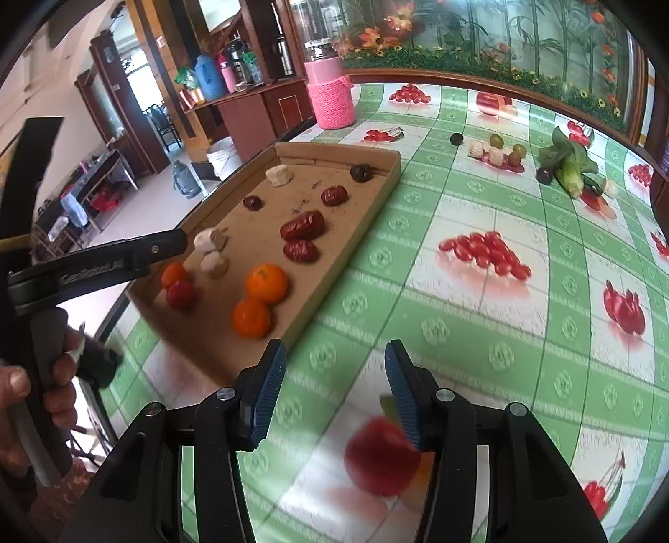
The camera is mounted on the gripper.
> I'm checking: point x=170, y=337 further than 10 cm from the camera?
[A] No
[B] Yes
B
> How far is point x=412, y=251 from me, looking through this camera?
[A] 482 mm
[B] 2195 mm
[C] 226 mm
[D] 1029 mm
C
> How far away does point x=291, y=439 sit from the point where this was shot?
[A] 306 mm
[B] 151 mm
B
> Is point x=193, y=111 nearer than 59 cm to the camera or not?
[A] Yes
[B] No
B
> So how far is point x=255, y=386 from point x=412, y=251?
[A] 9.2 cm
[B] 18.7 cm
B
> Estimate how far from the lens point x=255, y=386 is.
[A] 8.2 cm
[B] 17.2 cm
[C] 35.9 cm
A
